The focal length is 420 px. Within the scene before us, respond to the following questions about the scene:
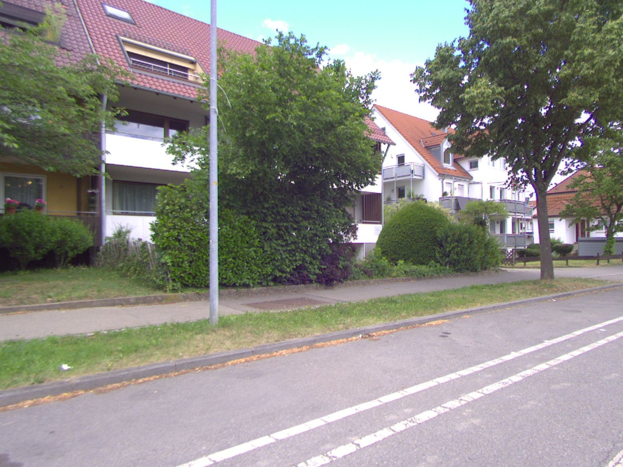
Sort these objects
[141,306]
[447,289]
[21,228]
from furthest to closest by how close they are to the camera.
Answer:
[21,228], [447,289], [141,306]

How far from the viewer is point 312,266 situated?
11268 millimetres

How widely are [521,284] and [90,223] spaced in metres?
14.3

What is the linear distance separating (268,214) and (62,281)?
196 inches

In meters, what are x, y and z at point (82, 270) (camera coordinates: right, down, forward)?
(-7.04, 1.10, 13.30)

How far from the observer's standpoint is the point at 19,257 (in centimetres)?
1267

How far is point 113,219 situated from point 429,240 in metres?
11.5

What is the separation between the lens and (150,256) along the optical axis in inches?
407

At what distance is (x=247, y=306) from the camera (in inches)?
335

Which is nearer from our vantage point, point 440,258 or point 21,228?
point 21,228

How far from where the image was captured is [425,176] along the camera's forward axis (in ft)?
109

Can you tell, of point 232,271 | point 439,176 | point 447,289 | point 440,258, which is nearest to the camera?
point 232,271

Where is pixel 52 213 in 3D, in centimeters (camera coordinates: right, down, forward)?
(-921, -69, 1541)

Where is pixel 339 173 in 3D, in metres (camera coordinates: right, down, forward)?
(0.80, -1.60, 11.73)

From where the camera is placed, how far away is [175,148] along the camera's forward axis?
11.9m

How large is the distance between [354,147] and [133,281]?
245 inches

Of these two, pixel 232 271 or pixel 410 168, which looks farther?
pixel 410 168

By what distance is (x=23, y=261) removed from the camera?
12731 millimetres

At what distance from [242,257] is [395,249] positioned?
802 centimetres

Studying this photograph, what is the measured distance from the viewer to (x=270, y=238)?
10.5 meters

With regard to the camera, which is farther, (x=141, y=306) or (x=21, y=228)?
(x=21, y=228)

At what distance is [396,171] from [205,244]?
2837cm

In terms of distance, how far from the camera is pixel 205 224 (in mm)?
9421
